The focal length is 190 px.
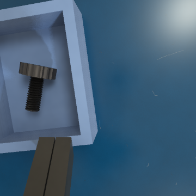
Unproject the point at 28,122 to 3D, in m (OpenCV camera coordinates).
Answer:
(-0.065, 0.023, 0.176)

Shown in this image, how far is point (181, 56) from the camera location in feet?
0.519

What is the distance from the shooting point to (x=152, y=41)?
16.0cm

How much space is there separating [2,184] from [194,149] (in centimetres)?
18.8

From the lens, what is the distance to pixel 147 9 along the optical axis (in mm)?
157

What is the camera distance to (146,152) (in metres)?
0.170

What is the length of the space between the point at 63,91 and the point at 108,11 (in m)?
0.080

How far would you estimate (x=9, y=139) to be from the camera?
15.4cm

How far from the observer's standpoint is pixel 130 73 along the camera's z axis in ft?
0.539

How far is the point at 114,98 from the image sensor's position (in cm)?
16.8

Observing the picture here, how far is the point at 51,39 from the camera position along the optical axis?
0.166 meters

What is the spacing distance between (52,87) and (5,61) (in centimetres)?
4.8

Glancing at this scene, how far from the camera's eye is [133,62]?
16.3cm

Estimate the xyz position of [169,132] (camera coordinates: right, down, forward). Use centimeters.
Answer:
(6.4, 3.0, 16.6)

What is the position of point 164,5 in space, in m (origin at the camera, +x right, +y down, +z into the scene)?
(0.055, -0.077, 0.156)

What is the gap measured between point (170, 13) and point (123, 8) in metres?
0.039
